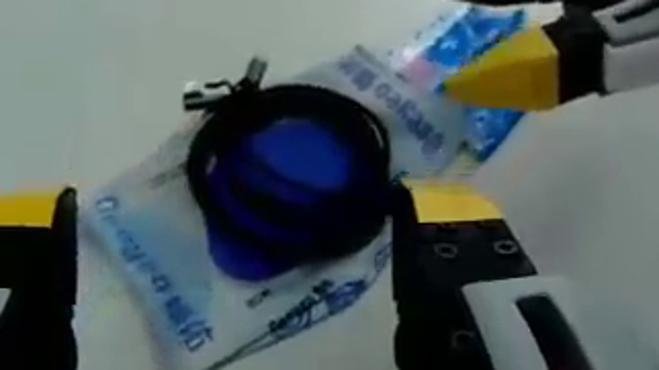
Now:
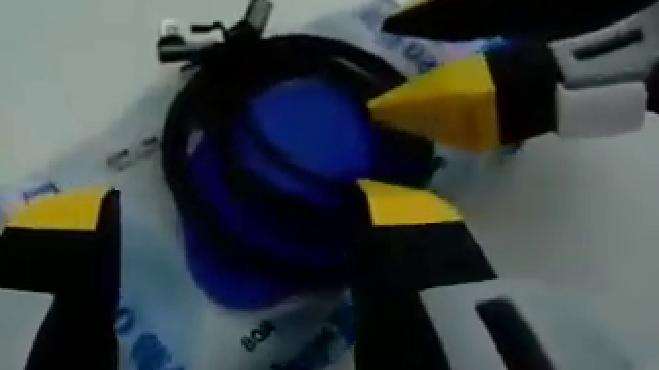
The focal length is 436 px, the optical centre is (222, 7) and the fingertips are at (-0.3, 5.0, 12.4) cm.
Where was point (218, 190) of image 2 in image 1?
[229, 198]
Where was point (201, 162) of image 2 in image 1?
[216, 179]
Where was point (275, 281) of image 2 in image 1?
[271, 259]
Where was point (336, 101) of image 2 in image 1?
[323, 133]
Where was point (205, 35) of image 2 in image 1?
[216, 90]
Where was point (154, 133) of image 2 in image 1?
[182, 160]
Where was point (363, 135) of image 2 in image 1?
[338, 155]
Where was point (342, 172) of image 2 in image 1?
[330, 185]
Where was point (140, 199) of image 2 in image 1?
[173, 205]
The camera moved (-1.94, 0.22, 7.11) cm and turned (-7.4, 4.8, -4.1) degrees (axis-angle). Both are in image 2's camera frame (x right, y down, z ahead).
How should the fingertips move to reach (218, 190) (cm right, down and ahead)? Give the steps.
In image 1: (229, 198)
Lens distortion: too large to triangulate
Depth ≈ 14.5 cm
Right of the camera ≈ -0.1 cm
Down from the camera ≈ 6.5 cm
Offset = (right, down, depth) - fingertips = (-0.1, 6.5, 14.5) - (-0.3, 5.0, 12.4) = (0.2, 1.5, 2.1) cm
Between the fingers? no
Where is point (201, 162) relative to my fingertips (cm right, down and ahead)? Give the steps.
In image 1: (216, 179)
Lens distortion: too large to triangulate
Depth ≈ 15.3 cm
Right of the camera ≈ -0.8 cm
Down from the camera ≈ 5.7 cm
Offset = (right, down, depth) - fingertips = (-0.8, 5.7, 15.3) - (-0.3, 5.0, 12.4) = (-0.5, 0.7, 2.9) cm
Between the fingers? no
